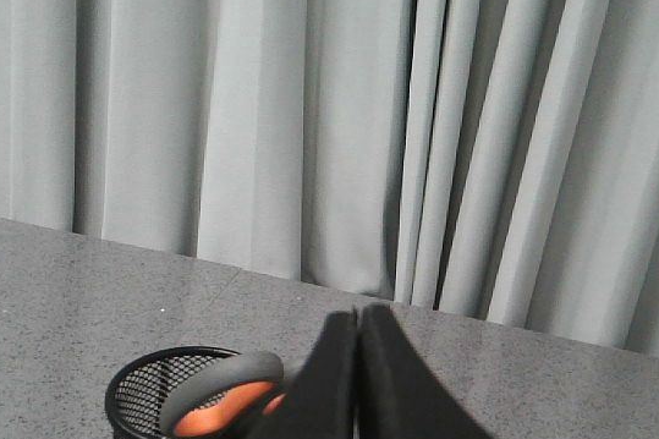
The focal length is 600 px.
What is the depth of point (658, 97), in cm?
65.8
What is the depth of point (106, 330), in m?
0.536
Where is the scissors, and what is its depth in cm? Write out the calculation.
Location: (219, 401)
Opposite edges: (176, 437), (278, 357)
Size in the image = sqrt((278 - 176)**2 + (437 - 357)**2) = 130 px
Physical size ~ 5.7 cm
Depth = focal length * physical size / size in the image = 600 * 5.7 / 130 = 26.3 cm
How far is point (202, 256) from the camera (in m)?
0.727
